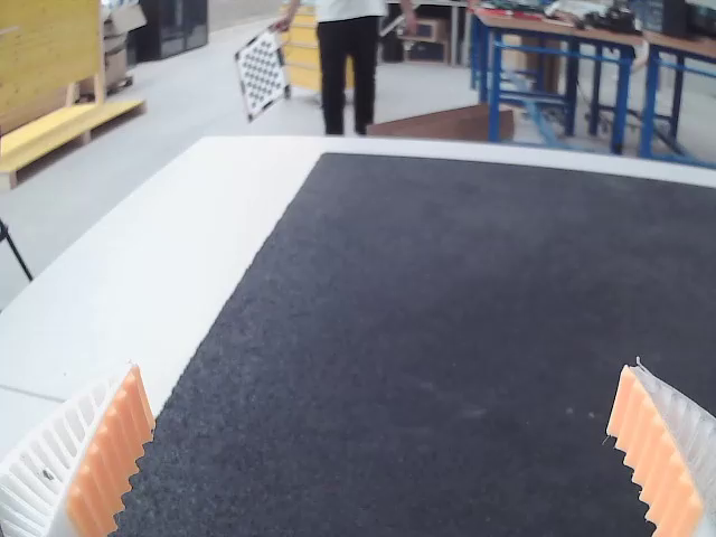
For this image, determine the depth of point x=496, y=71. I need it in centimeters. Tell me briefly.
Around 288.0 cm.
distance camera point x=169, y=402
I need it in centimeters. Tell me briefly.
It's roughly 41.5 cm from the lens.
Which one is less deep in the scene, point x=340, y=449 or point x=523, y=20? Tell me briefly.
point x=340, y=449
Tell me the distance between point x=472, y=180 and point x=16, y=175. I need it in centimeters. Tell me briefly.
Around 350.8 cm, point to point.
